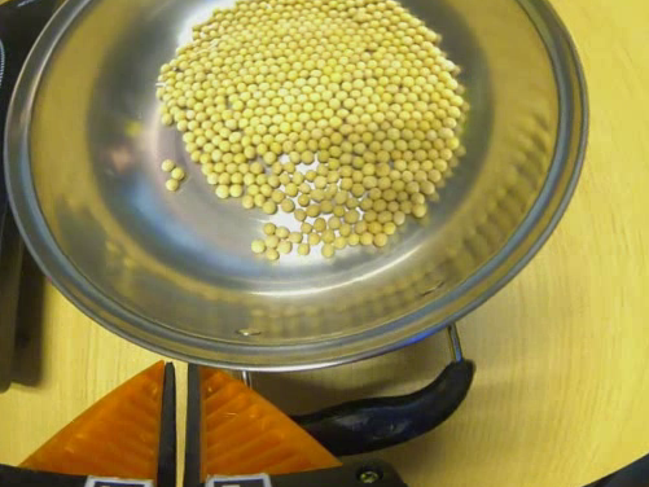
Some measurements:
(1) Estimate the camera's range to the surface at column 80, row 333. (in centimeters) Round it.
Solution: I'd estimate 22 cm.
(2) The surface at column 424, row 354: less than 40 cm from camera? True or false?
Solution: True.
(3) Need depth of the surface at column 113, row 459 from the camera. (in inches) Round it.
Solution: About 3 in from the camera.
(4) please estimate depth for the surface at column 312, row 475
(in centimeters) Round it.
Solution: I'd estimate 8 cm.
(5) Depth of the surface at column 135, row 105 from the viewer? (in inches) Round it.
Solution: 8 in from the camera.
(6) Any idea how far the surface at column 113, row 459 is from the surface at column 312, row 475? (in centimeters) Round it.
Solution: The distance is about 5 cm.
